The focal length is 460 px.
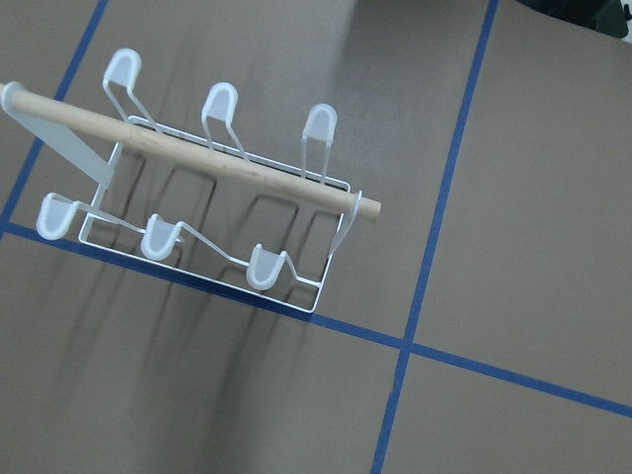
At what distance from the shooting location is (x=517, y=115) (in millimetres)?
492

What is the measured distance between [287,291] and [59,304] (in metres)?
0.209

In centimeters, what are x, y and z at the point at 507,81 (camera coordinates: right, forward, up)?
(20.7, 49.8, 16.8)

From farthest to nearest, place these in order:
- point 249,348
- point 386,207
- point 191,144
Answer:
point 386,207
point 249,348
point 191,144

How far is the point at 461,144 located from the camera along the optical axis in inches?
18.90

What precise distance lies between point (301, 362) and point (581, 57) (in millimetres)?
453

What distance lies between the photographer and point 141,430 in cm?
40.5

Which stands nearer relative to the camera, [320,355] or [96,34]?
[320,355]

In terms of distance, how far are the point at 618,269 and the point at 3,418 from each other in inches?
23.71

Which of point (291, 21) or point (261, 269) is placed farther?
point (291, 21)

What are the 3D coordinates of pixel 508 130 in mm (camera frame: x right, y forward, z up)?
(204, 487, 112)

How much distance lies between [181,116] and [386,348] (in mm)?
307

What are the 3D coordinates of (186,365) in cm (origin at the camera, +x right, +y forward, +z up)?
(-12.0, 41.8, -11.9)

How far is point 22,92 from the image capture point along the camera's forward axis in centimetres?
27.6

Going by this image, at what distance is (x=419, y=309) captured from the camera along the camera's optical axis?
17.49 inches

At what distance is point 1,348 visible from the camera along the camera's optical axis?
408 mm

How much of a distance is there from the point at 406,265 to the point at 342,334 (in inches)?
3.65

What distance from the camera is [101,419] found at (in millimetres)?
404

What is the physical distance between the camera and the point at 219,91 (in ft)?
0.998

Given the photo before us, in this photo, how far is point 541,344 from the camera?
1.468ft

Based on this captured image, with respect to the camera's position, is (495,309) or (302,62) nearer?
(495,309)

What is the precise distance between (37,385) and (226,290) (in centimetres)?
18.5

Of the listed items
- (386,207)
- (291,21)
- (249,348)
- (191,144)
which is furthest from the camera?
(291,21)
